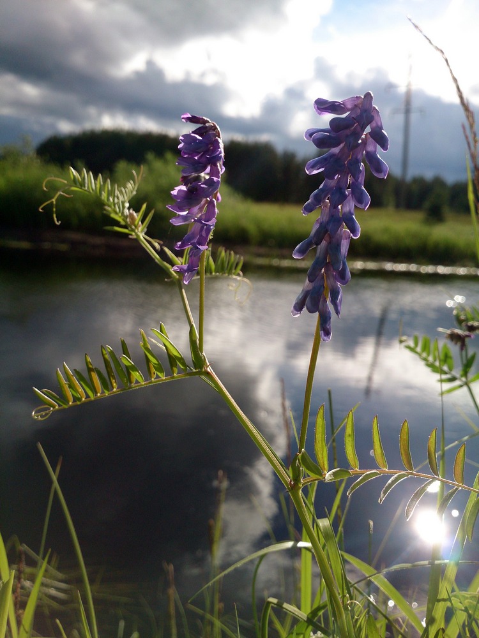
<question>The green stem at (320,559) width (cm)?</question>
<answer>0.2</answer>
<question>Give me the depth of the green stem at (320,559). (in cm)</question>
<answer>15.0</answer>
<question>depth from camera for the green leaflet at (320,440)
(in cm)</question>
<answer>15.1</answer>
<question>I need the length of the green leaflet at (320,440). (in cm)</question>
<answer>1.5</answer>
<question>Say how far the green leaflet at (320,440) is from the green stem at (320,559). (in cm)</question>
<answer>2.6</answer>
